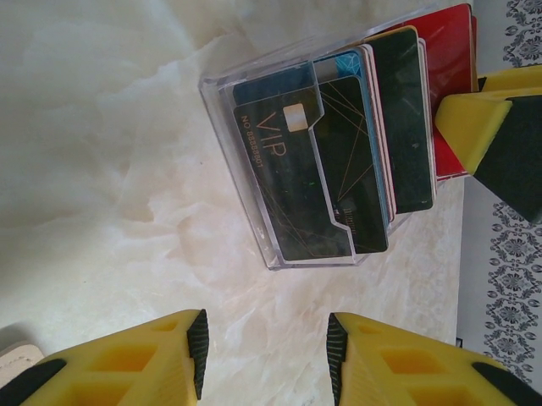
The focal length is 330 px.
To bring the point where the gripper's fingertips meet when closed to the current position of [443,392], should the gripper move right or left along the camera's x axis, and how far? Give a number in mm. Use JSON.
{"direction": "right", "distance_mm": 31}

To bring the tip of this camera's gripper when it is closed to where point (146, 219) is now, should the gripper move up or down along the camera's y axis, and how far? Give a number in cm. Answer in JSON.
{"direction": "up", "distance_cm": 2.9}

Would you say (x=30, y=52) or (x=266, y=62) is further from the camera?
(x=266, y=62)

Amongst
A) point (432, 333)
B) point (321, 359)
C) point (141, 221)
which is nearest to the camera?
point (141, 221)

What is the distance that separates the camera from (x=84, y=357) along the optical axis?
6.5 cm

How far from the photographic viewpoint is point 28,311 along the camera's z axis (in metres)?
0.10

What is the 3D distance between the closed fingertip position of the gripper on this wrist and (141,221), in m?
0.07

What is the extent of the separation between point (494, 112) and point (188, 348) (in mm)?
150

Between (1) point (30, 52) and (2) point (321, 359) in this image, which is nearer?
(1) point (30, 52)

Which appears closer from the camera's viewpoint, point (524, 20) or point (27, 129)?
point (27, 129)

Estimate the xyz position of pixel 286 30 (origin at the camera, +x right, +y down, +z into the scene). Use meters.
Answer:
(0.012, -0.096, 0.181)

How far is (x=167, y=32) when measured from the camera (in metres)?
0.13

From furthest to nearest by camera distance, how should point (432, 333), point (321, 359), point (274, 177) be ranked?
1. point (432, 333)
2. point (321, 359)
3. point (274, 177)

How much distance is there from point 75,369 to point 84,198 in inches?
2.63

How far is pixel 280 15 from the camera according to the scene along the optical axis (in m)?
0.18

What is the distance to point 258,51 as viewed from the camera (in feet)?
0.55

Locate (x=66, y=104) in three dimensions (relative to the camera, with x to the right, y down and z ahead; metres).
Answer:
(-0.064, -0.033, 0.106)

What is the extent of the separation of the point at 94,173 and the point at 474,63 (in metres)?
0.18

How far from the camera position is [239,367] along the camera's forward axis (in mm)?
177

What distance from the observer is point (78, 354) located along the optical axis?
0.215ft

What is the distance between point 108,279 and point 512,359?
69.5cm

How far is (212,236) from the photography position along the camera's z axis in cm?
15.6

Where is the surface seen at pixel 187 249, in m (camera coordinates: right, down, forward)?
(-0.034, 0.019, 0.146)

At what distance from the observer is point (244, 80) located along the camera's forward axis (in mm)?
139

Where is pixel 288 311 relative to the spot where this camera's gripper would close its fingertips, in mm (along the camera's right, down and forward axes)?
(13, 31, 112)

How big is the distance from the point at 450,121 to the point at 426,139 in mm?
16

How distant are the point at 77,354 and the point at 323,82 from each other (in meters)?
0.12
